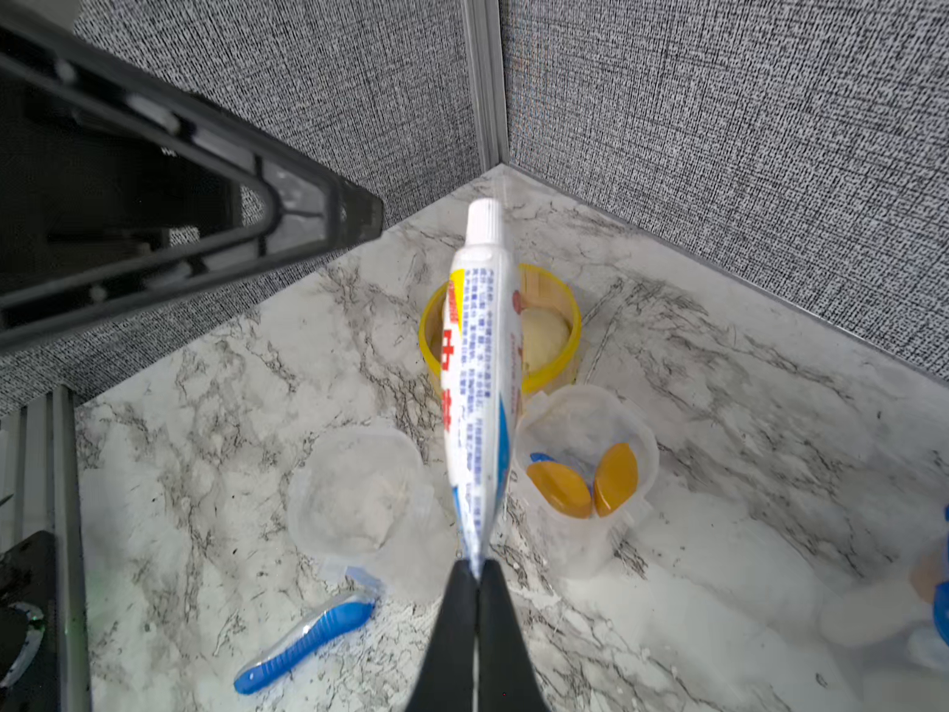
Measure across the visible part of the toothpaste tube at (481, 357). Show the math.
Actual size ~ 9.1 cm
Opposite edges: (477, 578), (484, 198)
Size in the image = sqrt((484 - 477)**2 + (578 - 198)**2) = 380 px
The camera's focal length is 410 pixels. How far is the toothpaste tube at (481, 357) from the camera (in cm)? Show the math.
Distance from the camera = focal length * actual size / size in the image = 410 * 9.1 / 380 = 9.8 cm
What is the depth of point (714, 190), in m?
0.496
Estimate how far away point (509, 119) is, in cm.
73.6
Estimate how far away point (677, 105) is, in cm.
49.0
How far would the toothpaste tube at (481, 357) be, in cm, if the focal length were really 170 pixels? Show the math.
Distance from the camera = focal length * actual size / size in the image = 170 * 9.1 / 380 = 4.1 cm
